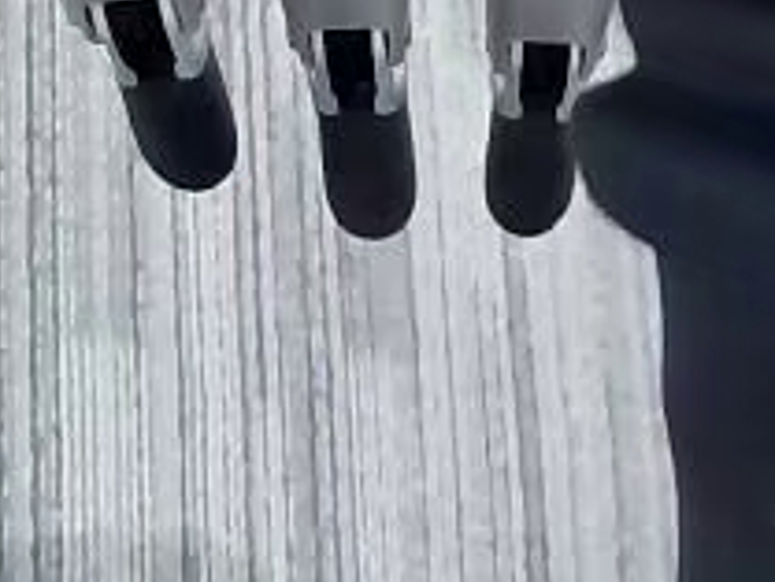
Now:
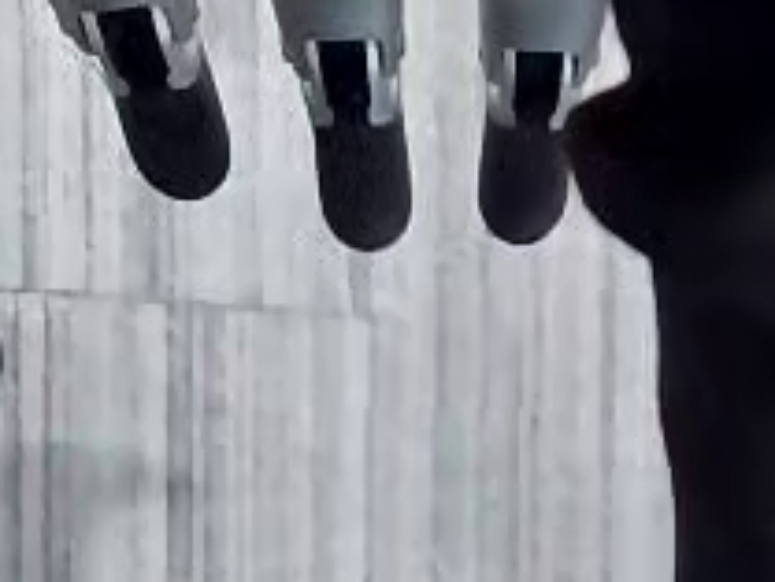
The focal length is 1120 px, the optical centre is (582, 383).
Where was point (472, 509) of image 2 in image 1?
out of view
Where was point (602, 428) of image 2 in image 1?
out of view
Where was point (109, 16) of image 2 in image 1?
on the gripper
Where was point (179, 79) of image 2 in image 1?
on the gripper
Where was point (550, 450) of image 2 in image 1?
out of view
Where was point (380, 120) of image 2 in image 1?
on the gripper
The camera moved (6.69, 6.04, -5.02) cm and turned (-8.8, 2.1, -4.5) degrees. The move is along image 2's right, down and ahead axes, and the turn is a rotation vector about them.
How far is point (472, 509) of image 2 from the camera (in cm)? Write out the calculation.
Same point in image 1: out of view, so can't triangulate
Estimated depth ≈ 57.8 cm
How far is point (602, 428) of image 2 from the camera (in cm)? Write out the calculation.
Same point in image 1: out of view, so can't triangulate
Estimated depth ≈ 61.2 cm
